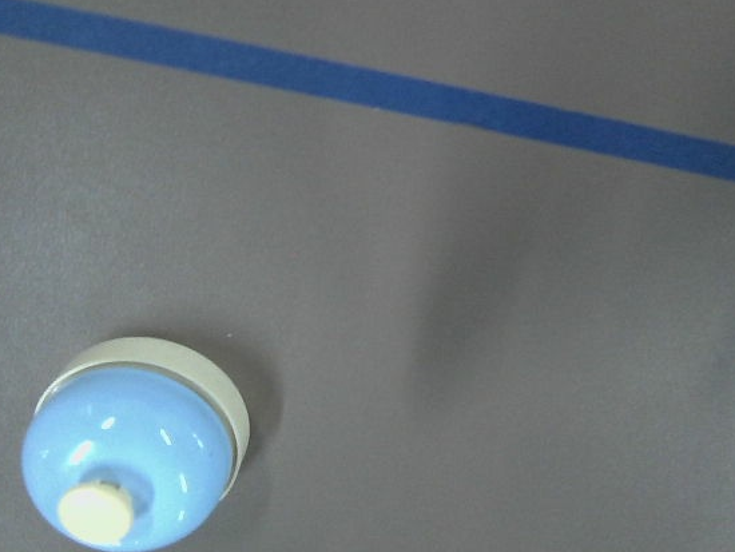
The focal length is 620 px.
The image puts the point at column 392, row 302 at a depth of 7.7 inches.
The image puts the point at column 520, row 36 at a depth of 6.6 inches.
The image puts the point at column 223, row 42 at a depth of 6.7 inches.
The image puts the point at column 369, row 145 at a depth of 7.0 inches.
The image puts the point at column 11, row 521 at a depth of 9.0 inches.
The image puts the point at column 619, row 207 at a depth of 7.2 inches.
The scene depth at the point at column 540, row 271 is 7.5 inches.
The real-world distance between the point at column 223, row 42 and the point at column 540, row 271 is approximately 4.5 inches.
